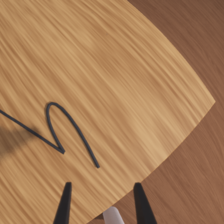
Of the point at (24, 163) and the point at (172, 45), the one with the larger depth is the point at (172, 45).
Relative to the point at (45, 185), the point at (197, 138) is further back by 82.3 centimeters.
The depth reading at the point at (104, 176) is 20.0 centimeters.
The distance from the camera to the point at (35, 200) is 18.0 centimeters.
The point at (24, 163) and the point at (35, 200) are 5.1 centimeters apart.
